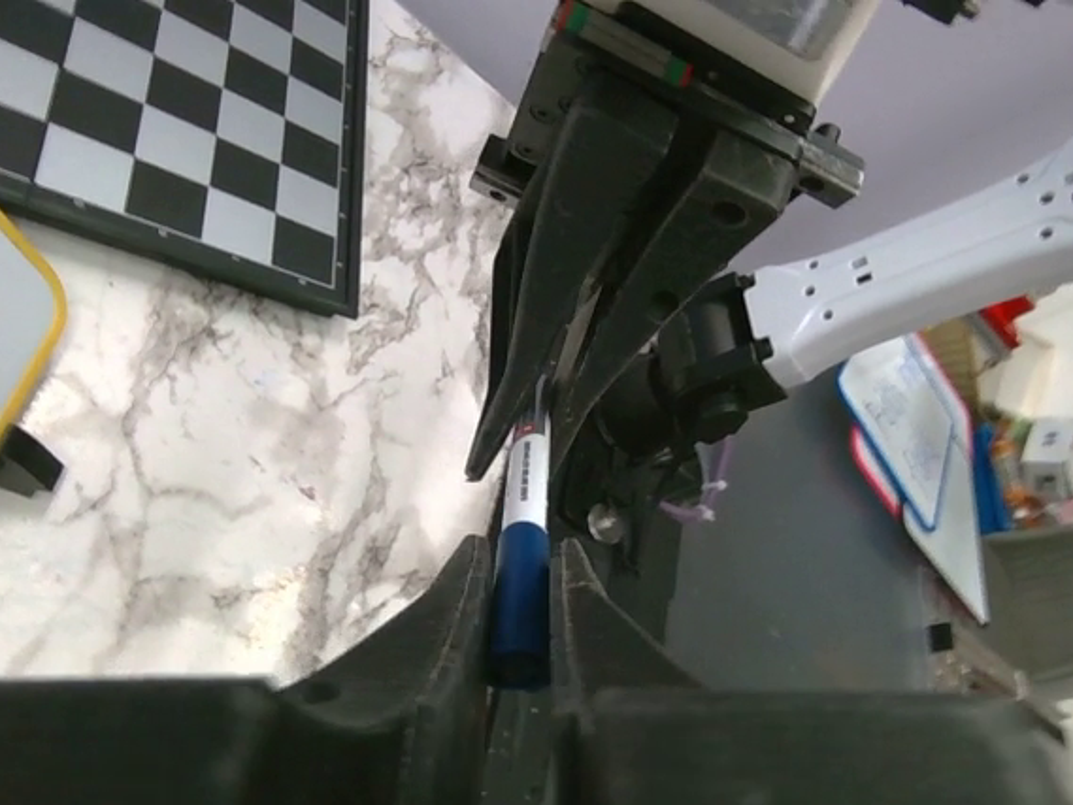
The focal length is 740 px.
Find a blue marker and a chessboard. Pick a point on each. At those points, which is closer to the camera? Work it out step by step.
Blue marker: at (519, 632), depth ≈ 12.2 cm
Chessboard: at (183, 132), depth ≈ 38.4 cm
Compare the depths: 12.2 < 38.4
Closer to the camera: blue marker
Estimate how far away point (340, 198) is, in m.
0.44
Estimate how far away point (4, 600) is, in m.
0.28
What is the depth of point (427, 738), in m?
0.07
